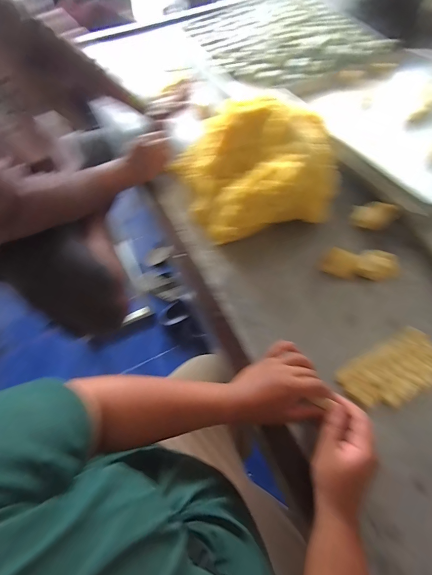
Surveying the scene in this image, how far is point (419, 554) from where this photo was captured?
1.303 ft

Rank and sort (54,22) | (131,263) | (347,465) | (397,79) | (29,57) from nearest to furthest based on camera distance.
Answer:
1. (347,465)
2. (29,57)
3. (54,22)
4. (397,79)
5. (131,263)

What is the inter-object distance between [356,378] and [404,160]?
1.540 feet

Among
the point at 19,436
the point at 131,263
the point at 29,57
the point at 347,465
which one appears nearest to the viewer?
the point at 19,436

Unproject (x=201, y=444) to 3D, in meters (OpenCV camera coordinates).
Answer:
(-0.026, 0.285, 0.556)

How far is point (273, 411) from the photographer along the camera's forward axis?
0.424m

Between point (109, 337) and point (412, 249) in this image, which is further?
point (109, 337)

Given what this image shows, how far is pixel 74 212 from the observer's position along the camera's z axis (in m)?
0.619

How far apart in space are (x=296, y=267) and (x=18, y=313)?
1224 millimetres

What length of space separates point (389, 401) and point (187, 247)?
0.442 meters

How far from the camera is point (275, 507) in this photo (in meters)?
0.513

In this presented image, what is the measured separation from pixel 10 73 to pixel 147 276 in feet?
2.694

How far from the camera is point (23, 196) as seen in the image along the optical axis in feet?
1.694

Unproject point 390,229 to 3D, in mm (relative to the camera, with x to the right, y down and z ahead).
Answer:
(353, -117, 613)

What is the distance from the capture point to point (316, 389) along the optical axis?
421 millimetres

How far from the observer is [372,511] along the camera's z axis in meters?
0.422

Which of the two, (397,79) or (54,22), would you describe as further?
(397,79)

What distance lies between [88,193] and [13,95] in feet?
0.791

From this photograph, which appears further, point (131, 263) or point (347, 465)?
point (131, 263)

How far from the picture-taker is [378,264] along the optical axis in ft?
1.819

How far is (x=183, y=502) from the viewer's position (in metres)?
0.352

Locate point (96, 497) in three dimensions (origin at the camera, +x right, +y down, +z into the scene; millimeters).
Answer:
(-87, 153, 224)

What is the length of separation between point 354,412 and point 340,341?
0.438 feet
